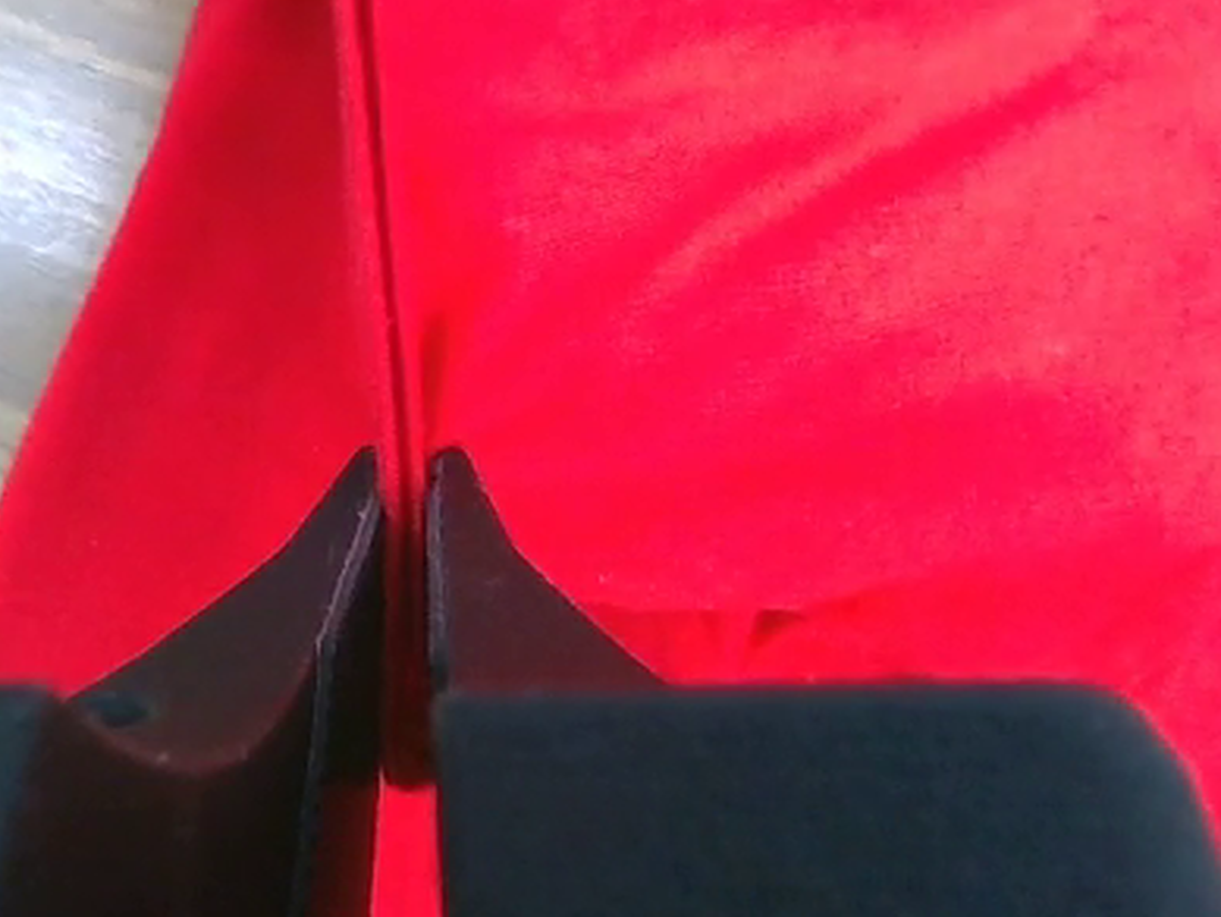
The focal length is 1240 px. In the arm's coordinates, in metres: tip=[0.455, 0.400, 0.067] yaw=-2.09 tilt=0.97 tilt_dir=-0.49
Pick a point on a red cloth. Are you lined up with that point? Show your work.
Red cloth: at (814, 80)
Spot straight below the gripper: (427, 469)
Error right in the picture ≈ 0.058 m
Error up in the picture ≈ 0.057 m
Picture right, in the arm's axes = (cos(yaw), sin(yaw)) = (cos(-2.09), sin(-2.09)) = (-0.496, -0.868)
Picture up, in the arm's axes = (-sin(yaw), cos(yaw)) = (0.868, -0.496)
Move = error right · picture right + error up · picture up = 0.058 · (-0.496, -0.868) + 0.057 · (0.868, -0.496) = (0.021, -0.079) m
New position = tip + move = (0.455, 0.400) + (0.021, -0.079) = (0.476, 0.321) m
Length of the move = √(0.021² + (-0.079)²) = 0.082 m
Lined up (within 0.02 m)? 0.082 ≥ 0.02, so no
